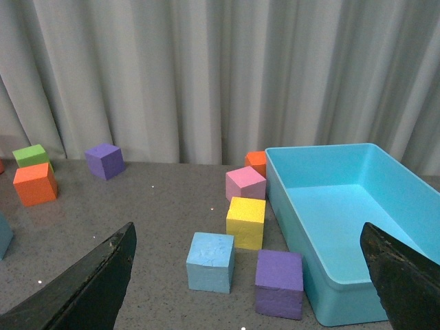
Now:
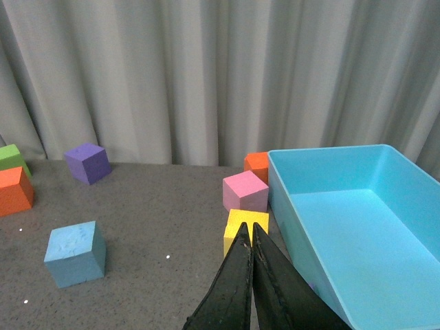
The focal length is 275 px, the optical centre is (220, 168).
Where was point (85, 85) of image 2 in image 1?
[104, 91]
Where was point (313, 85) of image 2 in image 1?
[306, 91]
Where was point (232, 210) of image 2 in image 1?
[233, 198]
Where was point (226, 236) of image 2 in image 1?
[228, 218]
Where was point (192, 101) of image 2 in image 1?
[198, 105]
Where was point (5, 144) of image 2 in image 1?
[30, 144]
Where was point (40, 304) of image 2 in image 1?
hidden
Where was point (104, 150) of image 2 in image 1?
[119, 150]
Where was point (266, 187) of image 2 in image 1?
[264, 179]
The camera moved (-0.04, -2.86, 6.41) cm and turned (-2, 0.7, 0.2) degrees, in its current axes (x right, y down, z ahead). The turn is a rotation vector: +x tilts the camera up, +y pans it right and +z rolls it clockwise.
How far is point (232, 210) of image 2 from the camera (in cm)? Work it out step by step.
Same point in image 1: (233, 198)
Lens distortion: small
Without the rotation = (233, 198) rotated by (2, -0.7, -0.2) degrees = (230, 188)
Disparity in y = 188 - 210 = -22 px
Pixels from centre = 188 - 168 = 20 px
Depth = (focal length * move down - pixels from centre * move ahead) / disparity = (275 * (-2.86) - 20 * 6.41) / (-22) = (-786.5 - 128.2) / (-22) = -914.7 / (-22) = 41.6 cm
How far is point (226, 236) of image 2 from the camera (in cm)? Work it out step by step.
Same point in image 1: (228, 218)
Lens distortion: small
Without the rotation = (228, 218) rotated by (2, -0.7, -0.2) degrees = (225, 208)
Disparity in y = 208 - 236 = -28 px
Pixels from centre = 208 - 168 = 40 px
Depth = (focal length * move down - pixels from centre * move ahead) / disparity = (275 * (-2.86) - 40 * 6.41) / (-28) = (-786.5 - 256.4) / (-28) = -1042.9 / (-28) = 37.2 cm
